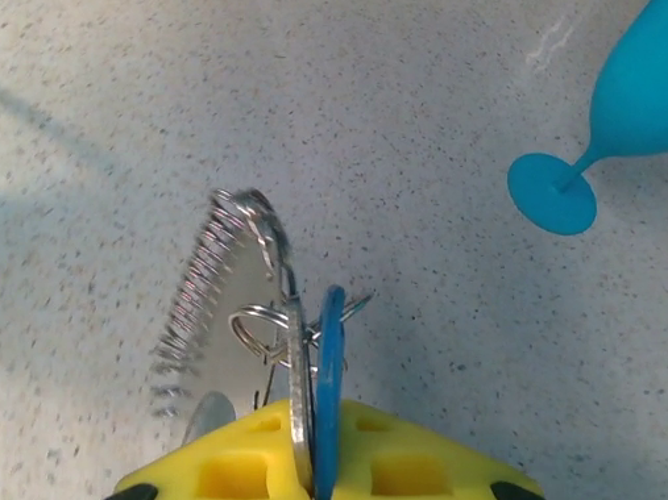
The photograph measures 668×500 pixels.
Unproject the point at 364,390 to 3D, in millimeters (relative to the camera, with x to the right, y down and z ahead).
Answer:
(17, 80, 298)

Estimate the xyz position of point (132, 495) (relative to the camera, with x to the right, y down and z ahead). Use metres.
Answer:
(-0.024, 0.030, 0.062)

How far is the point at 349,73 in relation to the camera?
41.6 cm

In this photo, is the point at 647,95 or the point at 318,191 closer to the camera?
the point at 647,95

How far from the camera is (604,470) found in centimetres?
31.2

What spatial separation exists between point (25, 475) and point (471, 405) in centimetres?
23.7

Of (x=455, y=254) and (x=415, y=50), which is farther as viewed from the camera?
(x=415, y=50)

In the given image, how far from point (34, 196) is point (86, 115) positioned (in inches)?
2.75

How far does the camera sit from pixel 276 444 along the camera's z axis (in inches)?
2.94

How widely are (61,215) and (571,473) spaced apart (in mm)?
336

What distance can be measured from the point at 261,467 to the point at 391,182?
31.6 cm

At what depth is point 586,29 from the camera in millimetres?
532

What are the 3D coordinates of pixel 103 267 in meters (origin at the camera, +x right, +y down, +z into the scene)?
(-0.133, 0.010, 0.291)

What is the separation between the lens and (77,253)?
0.957ft

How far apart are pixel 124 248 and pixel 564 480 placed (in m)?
0.289

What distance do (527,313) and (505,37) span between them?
28.5 centimetres

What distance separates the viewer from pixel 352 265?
33.4 centimetres

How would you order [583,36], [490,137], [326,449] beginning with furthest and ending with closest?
[583,36] > [490,137] > [326,449]

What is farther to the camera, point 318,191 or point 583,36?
point 583,36

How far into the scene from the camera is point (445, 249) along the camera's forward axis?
358mm

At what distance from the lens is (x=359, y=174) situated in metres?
0.370

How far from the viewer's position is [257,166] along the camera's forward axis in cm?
35.2

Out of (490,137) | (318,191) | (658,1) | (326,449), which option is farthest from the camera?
(490,137)
